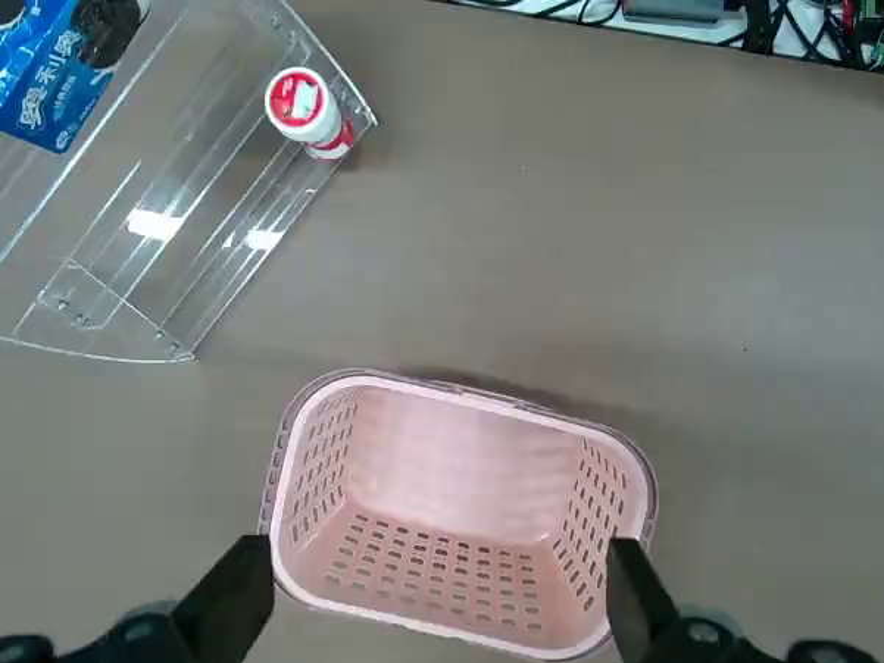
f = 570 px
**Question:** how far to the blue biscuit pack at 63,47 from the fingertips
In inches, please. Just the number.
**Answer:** 15.0

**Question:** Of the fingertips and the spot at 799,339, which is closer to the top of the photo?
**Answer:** the spot at 799,339

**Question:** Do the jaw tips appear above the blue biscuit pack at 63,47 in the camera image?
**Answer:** no

